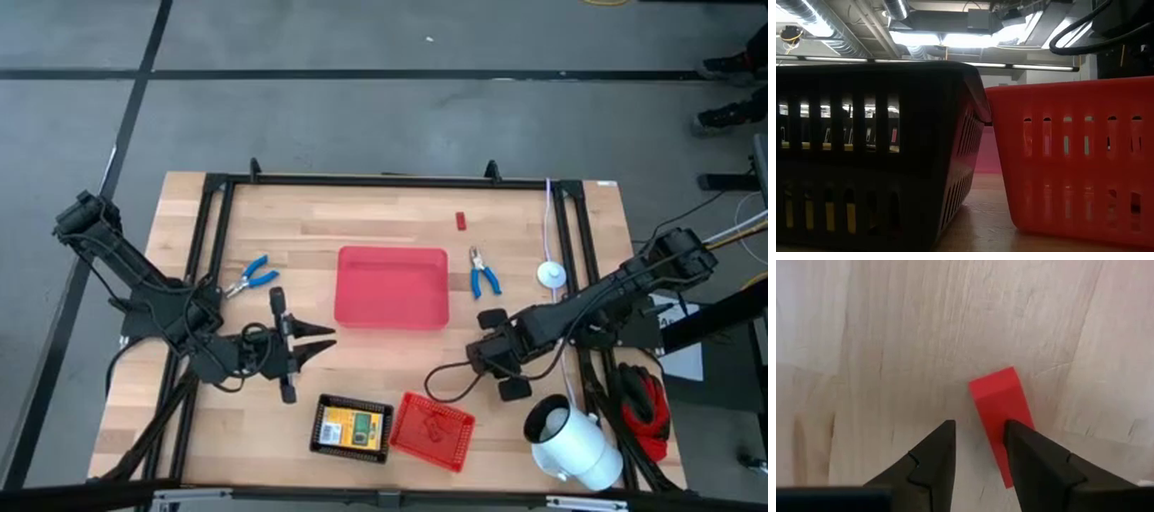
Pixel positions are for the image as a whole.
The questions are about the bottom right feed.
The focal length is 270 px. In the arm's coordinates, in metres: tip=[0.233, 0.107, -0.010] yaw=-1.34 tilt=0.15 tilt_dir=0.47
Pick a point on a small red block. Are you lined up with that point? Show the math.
Small red block: at (997, 404)
Spot straight below the gripper: (985, 431)
Offset right in the image ≈ 0.004 m
Offset up in the image ≈ 0.013 m
Image right, in the arm's axes = (cos(yaw), sin(yaw)) = (cos(-1.34), sin(-1.34)) = (0.229, -0.973)
Image up, in the arm's axes = (-sin(yaw), cos(yaw)) = (0.973, 0.229)
Move = offset right * image right + offset up * image up = 0.004 * (0.229, -0.973) + 0.013 * (0.973, 0.229) = (0.014, -0.001) m
New position = tip + move = (0.233, 0.107) + (0.014, -0.001) = (0.247, 0.106) m
Distance to move = sqrt(0.014^2 + (-0.001)^2) = 0.014 m
Lined up (within 0.02 m)? 0.014 < 0.02, so yes
